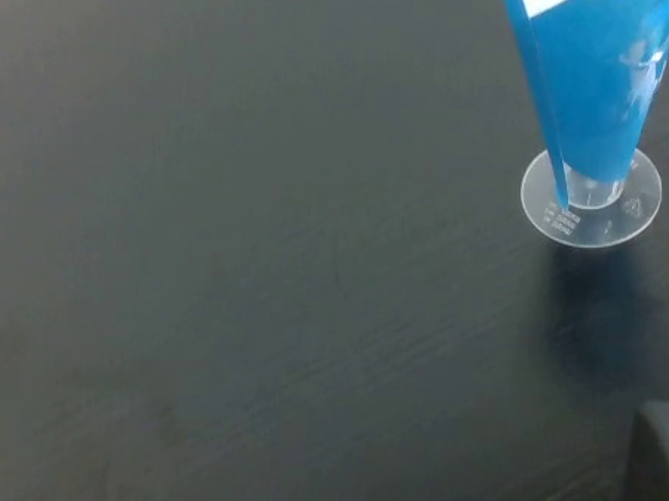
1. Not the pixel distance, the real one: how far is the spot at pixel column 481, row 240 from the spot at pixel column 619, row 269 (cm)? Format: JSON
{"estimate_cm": 5.3}
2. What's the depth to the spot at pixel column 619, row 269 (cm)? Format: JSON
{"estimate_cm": 33.5}
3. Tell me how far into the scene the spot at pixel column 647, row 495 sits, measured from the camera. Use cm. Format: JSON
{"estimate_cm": 10.7}
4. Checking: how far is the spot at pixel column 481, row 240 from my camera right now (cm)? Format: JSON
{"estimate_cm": 35.6}
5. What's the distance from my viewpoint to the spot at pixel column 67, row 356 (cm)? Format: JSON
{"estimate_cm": 37.0}
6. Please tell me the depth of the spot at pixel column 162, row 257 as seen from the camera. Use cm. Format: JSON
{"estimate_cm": 38.9}
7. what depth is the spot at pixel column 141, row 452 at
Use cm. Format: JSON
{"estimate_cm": 33.7}
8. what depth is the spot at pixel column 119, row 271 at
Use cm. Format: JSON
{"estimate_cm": 39.0}
